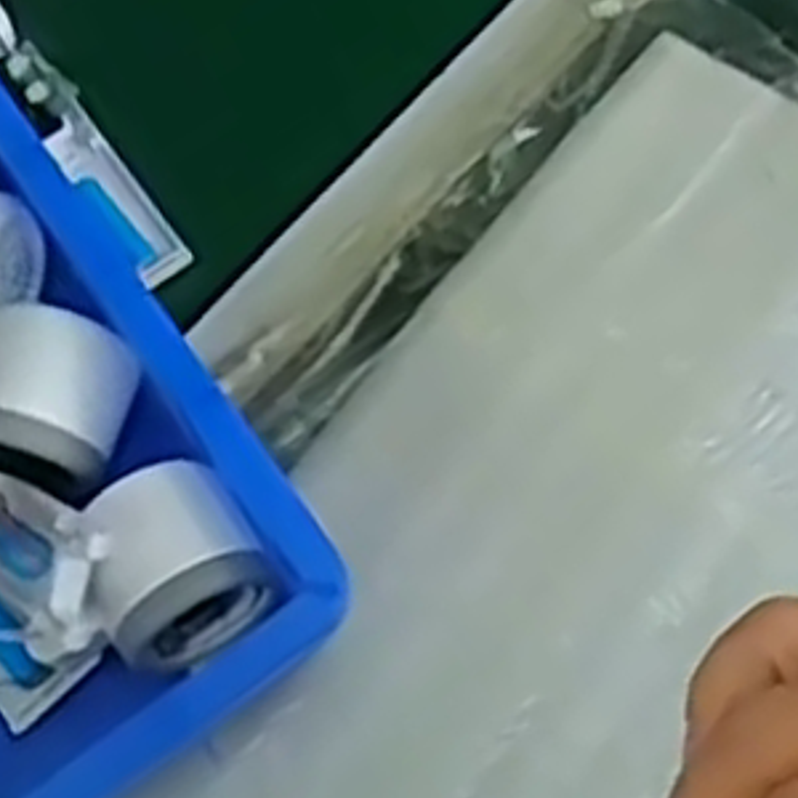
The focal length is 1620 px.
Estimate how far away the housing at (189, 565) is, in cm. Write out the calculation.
Edges: (120, 479), (215, 650)
Physical size ~ 6.8 cm
Size in pixels = sqrt((215 - 120)**2 + (650 - 479)**2) = 196 px
Distance = focal length * physical size / size in pixels = 1620 * 6.8 / 196 = 56.2 cm
